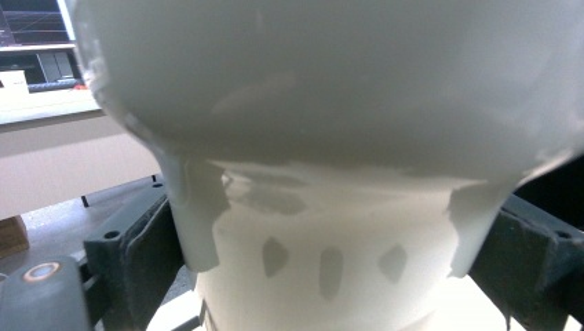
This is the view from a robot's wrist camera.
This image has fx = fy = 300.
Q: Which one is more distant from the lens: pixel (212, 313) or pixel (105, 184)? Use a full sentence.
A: Between pixel (212, 313) and pixel (105, 184), the object deeper in the scene is pixel (105, 184).
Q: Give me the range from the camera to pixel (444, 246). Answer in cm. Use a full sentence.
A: The image puts pixel (444, 246) at a depth of 6.3 centimeters.
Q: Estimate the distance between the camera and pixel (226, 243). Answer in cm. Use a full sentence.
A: Pixel (226, 243) sits 6.2 centimeters from the camera.
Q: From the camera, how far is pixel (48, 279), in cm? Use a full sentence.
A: Pixel (48, 279) has a depth from the camera of 5.7 centimeters.
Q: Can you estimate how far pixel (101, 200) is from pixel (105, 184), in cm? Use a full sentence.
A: Taking depth into account, pixel (105, 184) and pixel (101, 200) are 70.6 centimeters apart.
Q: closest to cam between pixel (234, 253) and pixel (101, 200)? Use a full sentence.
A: Comparing how far pixel (234, 253) and pixel (101, 200) are from the camera, the nearer is pixel (234, 253).
